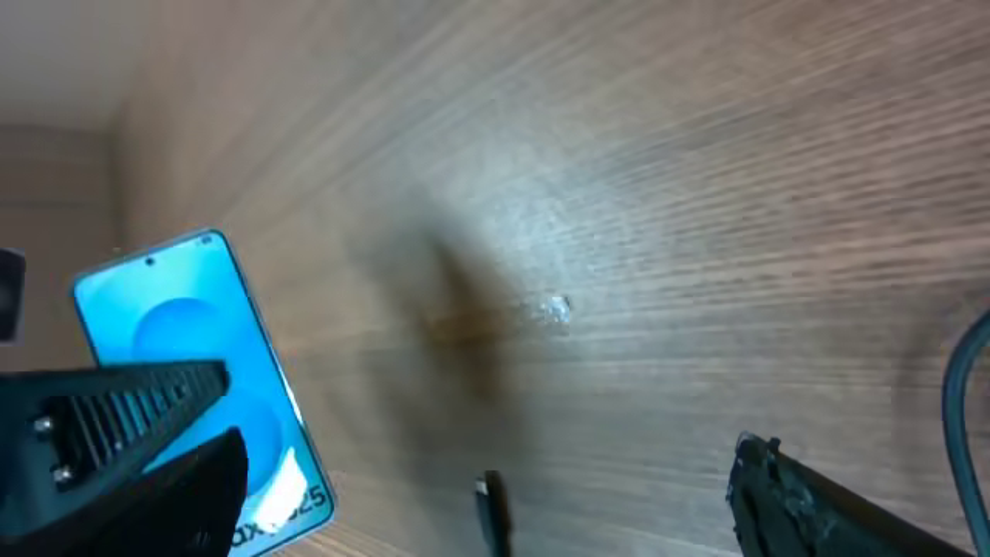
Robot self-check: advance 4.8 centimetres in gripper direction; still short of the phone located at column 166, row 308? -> Yes.
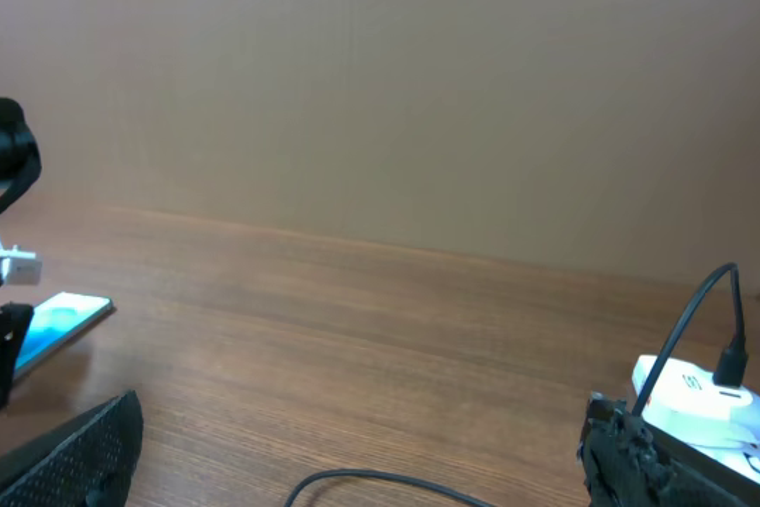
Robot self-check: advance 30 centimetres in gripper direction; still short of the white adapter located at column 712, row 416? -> No.
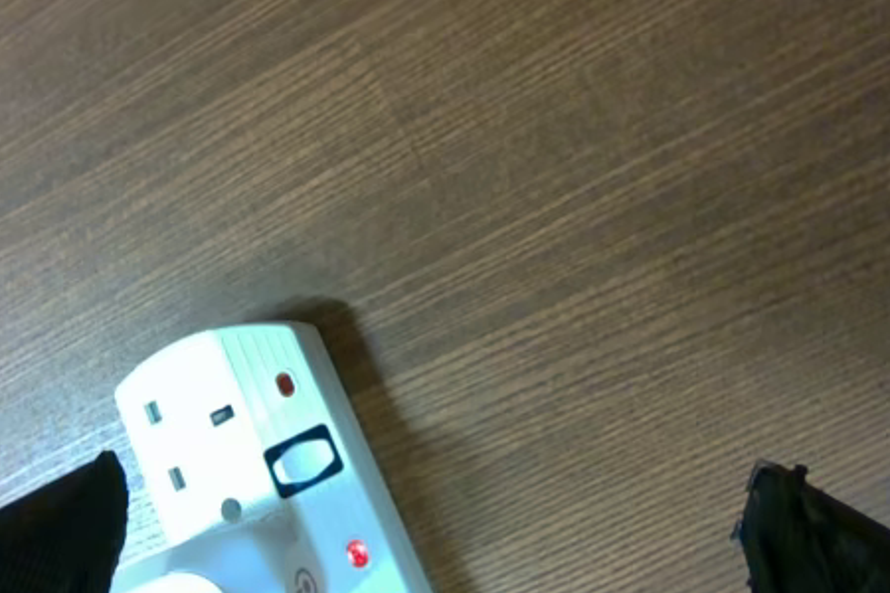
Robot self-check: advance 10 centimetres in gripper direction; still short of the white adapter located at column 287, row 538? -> No.
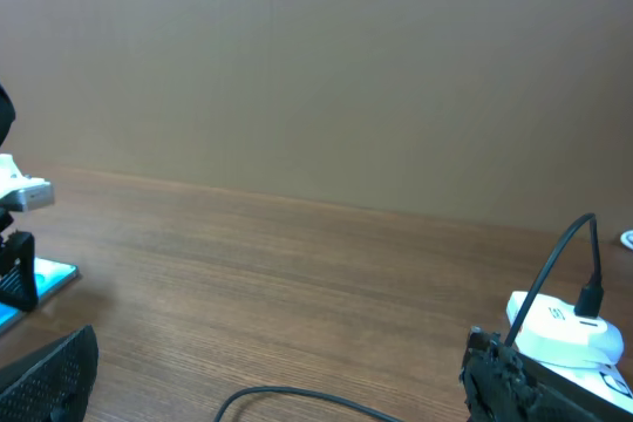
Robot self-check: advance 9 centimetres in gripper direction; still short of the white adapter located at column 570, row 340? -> Yes.
